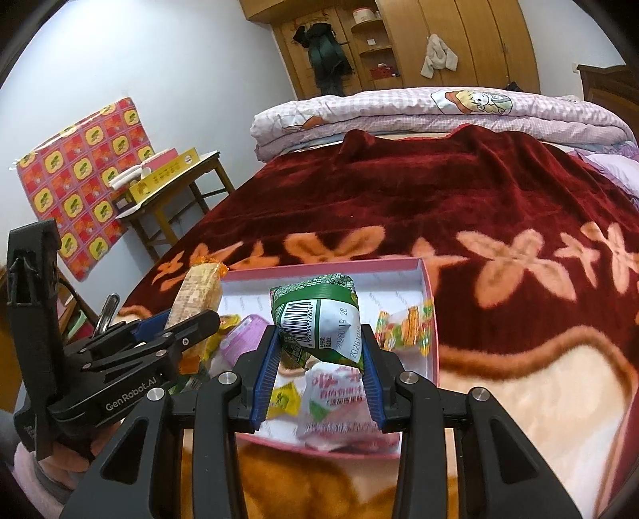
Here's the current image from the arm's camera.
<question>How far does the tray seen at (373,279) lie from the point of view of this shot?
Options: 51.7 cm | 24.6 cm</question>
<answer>24.6 cm</answer>
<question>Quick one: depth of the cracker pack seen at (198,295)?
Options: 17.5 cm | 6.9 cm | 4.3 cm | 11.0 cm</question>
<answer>17.5 cm</answer>
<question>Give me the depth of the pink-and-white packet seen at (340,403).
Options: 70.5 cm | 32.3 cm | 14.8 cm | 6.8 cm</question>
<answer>14.8 cm</answer>
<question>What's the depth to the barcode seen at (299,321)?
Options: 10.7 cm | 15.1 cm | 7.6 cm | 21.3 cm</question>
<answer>10.7 cm</answer>
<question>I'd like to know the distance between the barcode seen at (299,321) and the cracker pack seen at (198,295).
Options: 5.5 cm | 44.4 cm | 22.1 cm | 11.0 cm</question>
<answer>11.0 cm</answer>
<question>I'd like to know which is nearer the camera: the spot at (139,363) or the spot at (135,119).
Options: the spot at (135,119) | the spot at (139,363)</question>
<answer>the spot at (139,363)</answer>
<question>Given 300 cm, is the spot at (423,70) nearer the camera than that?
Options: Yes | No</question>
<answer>Yes</answer>
